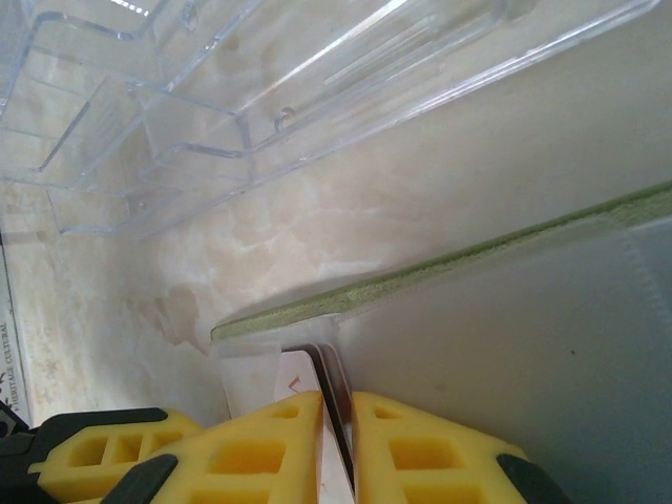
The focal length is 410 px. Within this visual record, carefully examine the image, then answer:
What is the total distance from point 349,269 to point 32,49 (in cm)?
30.0

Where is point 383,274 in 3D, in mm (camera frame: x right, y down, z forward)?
(11, 4, 96)

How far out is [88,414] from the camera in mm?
143

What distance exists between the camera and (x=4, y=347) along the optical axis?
1.453 feet

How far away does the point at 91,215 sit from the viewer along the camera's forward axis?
23.3 cm

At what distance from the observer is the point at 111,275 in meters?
0.222

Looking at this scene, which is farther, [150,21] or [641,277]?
[150,21]

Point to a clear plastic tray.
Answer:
(210,127)

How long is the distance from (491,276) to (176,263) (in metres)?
0.130

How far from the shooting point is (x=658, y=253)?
61mm

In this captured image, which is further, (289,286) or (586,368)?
(289,286)

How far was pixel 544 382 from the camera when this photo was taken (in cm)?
7.4

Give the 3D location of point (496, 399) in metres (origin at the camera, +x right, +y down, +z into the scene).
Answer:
(0.031, 0.028, 0.081)

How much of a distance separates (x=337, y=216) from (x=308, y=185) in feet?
0.043

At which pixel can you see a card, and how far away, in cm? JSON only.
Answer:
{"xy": [302, 371], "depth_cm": 10.6}

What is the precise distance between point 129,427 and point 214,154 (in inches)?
3.82

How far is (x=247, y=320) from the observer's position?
135 mm

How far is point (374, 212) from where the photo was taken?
0.096 meters

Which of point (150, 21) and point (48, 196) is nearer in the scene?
point (150, 21)
